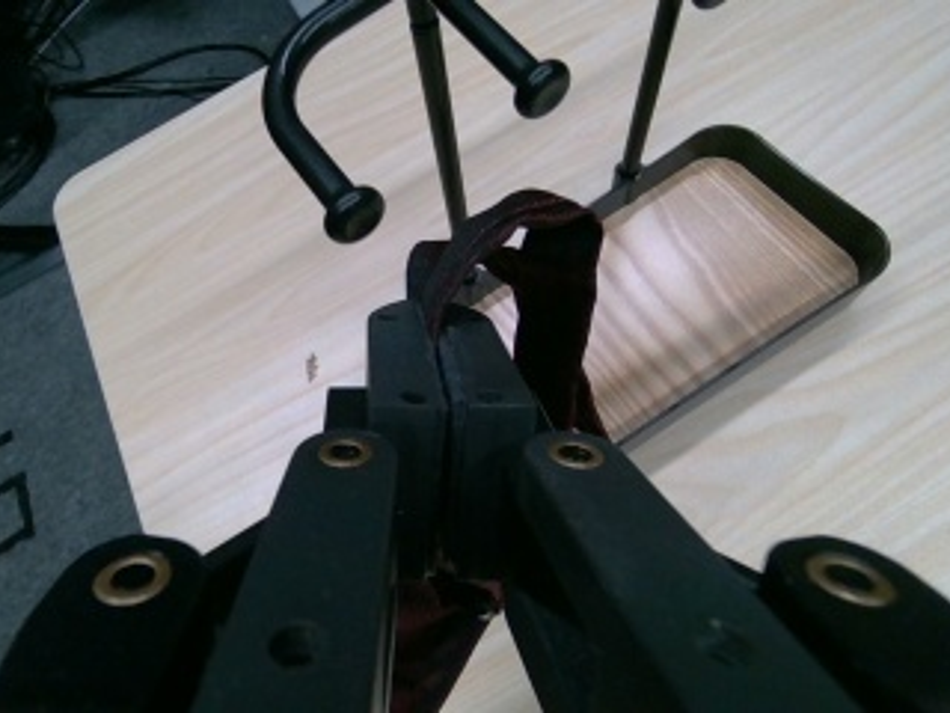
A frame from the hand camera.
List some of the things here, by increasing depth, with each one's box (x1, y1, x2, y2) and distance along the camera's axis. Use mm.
1. black metal hook stand: [261, 0, 570, 244]; 128 mm
2. black cable: [50, 45, 270, 98]; 1422 mm
3. black cable: [30, 33, 86, 71]; 1513 mm

